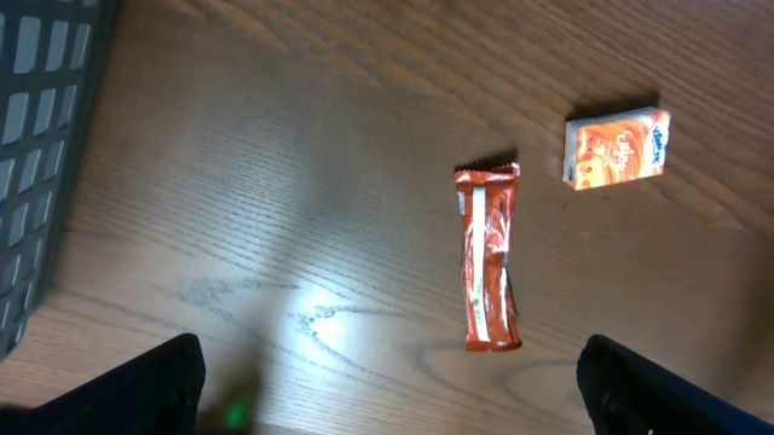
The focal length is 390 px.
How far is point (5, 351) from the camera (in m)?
0.278
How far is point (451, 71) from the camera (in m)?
0.297
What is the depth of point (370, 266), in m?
0.347
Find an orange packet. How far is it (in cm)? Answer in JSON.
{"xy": [617, 143], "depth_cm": 29.6}
